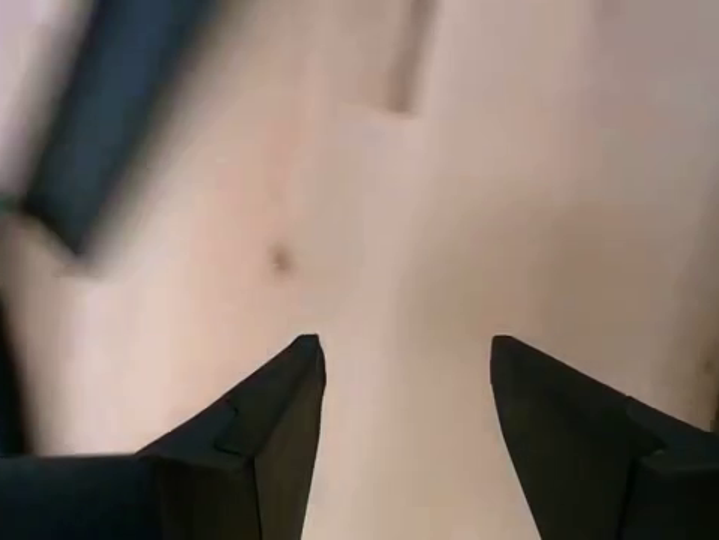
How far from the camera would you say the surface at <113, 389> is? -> 214 mm
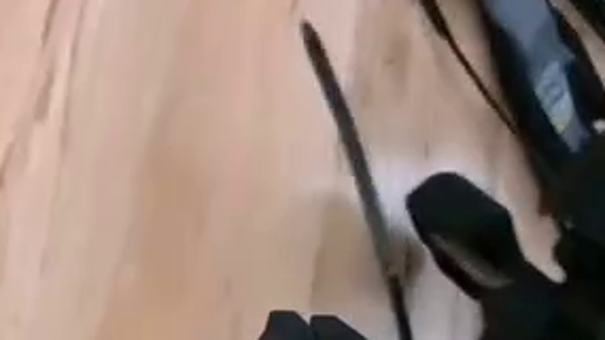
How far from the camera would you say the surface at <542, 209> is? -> 427 mm
